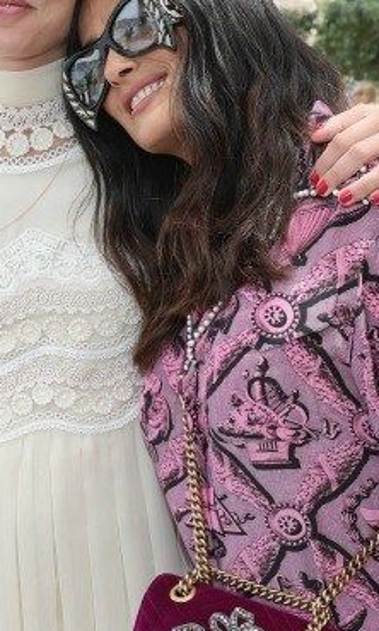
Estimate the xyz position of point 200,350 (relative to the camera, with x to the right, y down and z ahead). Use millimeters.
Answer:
(12, 38, 1380)

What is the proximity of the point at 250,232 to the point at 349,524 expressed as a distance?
0.32m

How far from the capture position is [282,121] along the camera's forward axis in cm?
140

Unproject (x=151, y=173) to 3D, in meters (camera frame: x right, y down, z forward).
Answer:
(-0.05, -0.18, 1.57)

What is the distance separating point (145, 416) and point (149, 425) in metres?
0.01

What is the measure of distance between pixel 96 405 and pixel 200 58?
428 mm

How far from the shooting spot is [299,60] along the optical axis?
1467mm

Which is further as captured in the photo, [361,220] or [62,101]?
[62,101]

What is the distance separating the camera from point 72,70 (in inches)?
58.4

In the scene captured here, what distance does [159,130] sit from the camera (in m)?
1.43

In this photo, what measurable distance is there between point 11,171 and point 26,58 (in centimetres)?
14

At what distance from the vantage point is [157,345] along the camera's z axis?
4.74 ft

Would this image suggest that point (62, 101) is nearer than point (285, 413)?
No

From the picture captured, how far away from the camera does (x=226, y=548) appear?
54.5 inches

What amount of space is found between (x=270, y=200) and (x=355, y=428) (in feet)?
0.85

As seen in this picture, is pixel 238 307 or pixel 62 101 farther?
pixel 62 101

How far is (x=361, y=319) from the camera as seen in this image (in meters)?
1.26

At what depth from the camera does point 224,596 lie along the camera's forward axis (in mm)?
1360

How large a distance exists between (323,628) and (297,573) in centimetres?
6

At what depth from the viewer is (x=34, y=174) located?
1567 mm

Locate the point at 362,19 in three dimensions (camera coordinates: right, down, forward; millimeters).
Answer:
(2866, -4901, 21165)
